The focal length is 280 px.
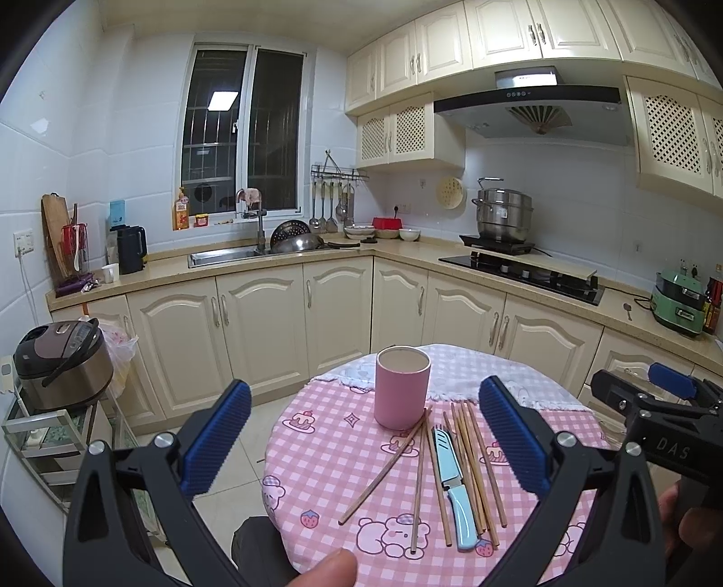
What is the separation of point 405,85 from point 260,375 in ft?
5.90

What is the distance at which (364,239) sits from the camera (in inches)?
71.55

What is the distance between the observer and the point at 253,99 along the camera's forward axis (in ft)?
4.59

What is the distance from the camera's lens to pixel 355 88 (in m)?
1.57

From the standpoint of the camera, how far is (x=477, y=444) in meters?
0.35

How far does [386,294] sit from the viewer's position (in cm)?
152.5

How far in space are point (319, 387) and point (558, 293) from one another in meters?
0.88

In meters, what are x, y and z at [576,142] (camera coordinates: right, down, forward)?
(1.093, -0.824, 0.935)

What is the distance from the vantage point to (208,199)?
58.22 inches

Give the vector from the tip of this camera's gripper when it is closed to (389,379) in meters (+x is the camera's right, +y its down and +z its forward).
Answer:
(0.034, 0.070, 0.240)

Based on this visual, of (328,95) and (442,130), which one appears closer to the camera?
(442,130)

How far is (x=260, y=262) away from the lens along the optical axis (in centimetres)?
117.3

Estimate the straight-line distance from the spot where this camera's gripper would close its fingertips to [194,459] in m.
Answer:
0.09

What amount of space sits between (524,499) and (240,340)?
4.108 ft

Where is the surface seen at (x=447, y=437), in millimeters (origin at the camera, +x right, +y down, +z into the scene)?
(121, 197, 361)

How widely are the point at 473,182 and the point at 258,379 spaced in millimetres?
1688

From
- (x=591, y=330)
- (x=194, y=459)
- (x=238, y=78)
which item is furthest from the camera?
(x=238, y=78)

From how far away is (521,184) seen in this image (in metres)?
1.28

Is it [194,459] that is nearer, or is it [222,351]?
[194,459]

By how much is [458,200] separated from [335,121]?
1059 mm

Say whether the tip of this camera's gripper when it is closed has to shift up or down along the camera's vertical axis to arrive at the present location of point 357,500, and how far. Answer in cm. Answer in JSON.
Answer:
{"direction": "down", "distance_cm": 20.2}

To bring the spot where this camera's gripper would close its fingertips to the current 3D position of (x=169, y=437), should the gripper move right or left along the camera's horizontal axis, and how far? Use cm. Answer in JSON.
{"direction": "left", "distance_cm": 6.2}

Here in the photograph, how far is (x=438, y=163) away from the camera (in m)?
1.49

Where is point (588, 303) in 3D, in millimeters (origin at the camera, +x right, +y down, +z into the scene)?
(783, 2, 742)

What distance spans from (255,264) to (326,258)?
14.57 inches

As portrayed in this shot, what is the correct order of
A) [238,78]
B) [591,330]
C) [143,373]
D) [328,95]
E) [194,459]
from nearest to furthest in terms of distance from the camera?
[194,459] < [591,330] < [143,373] < [238,78] < [328,95]

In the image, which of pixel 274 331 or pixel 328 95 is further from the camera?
pixel 328 95
